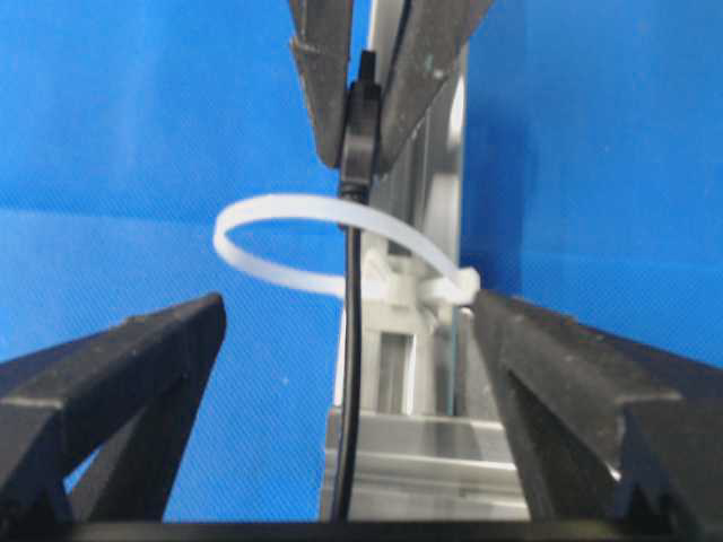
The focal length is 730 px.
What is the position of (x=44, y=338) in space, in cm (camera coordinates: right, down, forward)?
(-9.1, 1.7, 21.5)

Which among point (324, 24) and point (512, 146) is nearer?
point (324, 24)

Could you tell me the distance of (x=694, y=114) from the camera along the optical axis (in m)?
0.240

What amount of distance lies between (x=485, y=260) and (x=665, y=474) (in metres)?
0.153

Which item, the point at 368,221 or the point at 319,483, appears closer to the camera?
the point at 368,221

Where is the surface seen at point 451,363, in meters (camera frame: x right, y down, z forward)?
(0.023, 0.020, 0.182)

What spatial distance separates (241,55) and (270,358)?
4.21 inches

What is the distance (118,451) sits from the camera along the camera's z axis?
116mm

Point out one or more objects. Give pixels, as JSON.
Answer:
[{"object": "wire", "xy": [353, 395]}]

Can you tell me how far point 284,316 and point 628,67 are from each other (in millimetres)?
143

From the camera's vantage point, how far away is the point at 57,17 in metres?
0.256

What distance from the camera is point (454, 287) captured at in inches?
7.02

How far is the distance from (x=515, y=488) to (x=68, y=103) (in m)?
0.185

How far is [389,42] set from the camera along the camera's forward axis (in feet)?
0.711

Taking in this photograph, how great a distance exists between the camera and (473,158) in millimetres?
235

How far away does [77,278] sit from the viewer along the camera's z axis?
221 millimetres

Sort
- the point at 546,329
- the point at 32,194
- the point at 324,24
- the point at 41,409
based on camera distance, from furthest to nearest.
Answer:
the point at 32,194
the point at 324,24
the point at 546,329
the point at 41,409

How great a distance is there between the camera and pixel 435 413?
0.178 m
